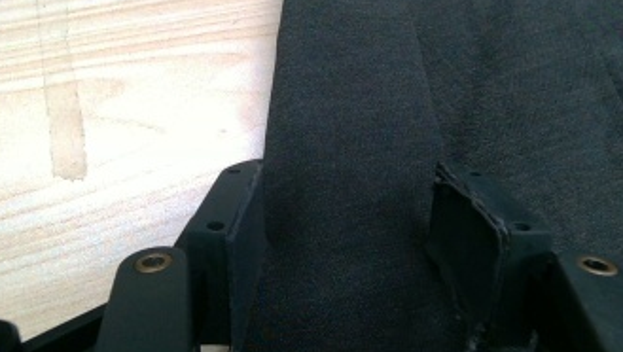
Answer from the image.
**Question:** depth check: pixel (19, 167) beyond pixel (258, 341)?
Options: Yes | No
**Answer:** Yes

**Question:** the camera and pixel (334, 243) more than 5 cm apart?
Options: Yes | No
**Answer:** Yes

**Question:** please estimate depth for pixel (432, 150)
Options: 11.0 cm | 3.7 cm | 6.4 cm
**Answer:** 11.0 cm

